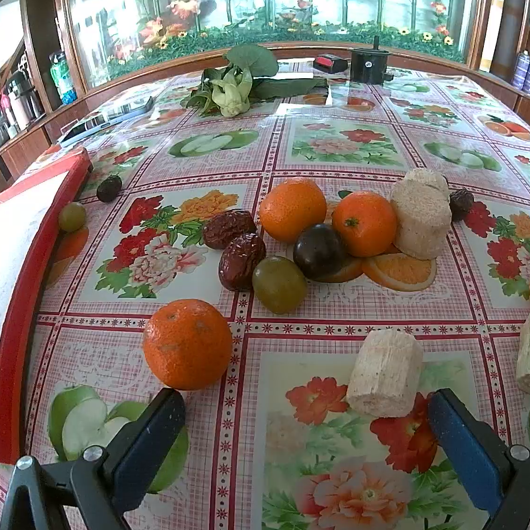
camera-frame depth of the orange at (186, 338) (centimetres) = 9.6
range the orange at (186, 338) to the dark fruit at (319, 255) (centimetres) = 6.7
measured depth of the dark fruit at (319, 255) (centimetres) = 12.7
